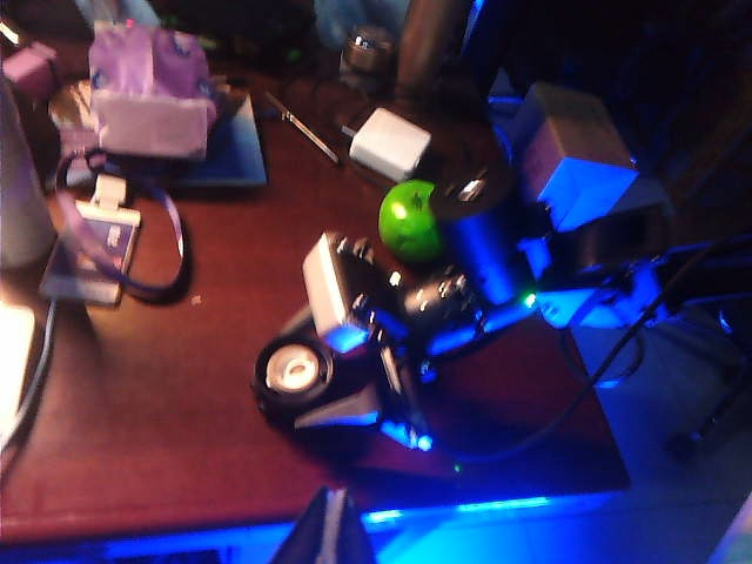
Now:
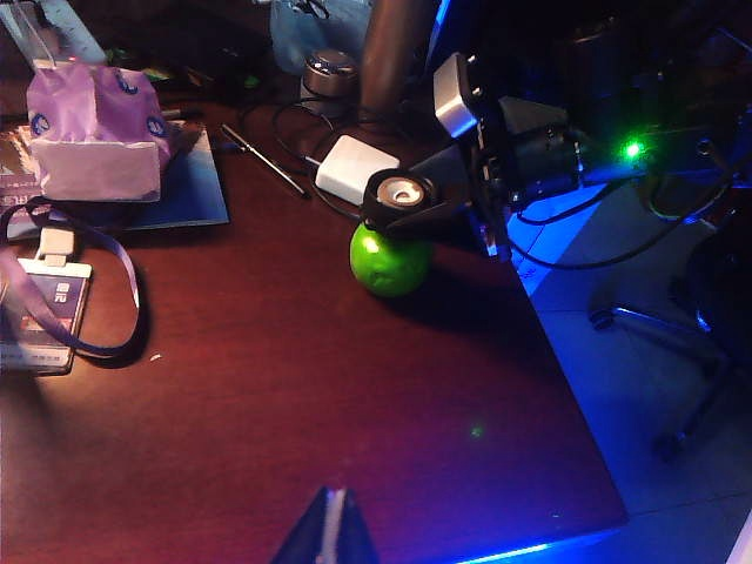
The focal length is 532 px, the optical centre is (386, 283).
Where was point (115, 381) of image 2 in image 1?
[159, 318]
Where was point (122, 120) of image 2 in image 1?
[176, 79]
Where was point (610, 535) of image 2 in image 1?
[612, 498]
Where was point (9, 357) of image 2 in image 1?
[65, 289]
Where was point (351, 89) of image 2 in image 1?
[389, 65]
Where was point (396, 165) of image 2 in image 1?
[428, 141]
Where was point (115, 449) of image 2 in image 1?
[157, 377]
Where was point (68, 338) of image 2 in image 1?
[118, 276]
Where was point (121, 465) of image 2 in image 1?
[162, 392]
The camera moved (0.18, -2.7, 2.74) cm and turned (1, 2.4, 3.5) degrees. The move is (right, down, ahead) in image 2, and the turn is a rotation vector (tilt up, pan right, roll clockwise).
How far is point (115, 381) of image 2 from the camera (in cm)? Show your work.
In image 1: (159, 318)
Lens distortion: small
With the camera's turn undone = (159, 318) rotated by (-1, -2.4, -3.5) degrees = (135, 343)
Parallax in y = 343 - 381 = -38 px
Pixels from centre = 343 - 283 = 60 px
Depth = (focal length · move down - pixels from centre · move ahead) / parallax = (532 · (-2.7) - 60 · 2.74) / (-38) = (-1436.4 - 164.4) / (-38) = -1600.8 / (-38) = 42.1 cm
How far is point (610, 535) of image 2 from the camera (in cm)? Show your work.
In image 1: (612, 498)
Lens distortion: small
With the camera's turn undone = (612, 498) rotated by (-1, -2.4, -3.5) degrees = (600, 492)
Parallax in y = 492 - 535 = -43 px
Pixels from centre = 492 - 283 = 209 px
Depth = (focal length · move down - pixels from centre · move ahead) / parallax = (532 · (-2.7) - 209 · 2.74) / (-43) = (-1436.4 - 572.66) / (-43) = -2009.06 / (-43) = 46.7 cm
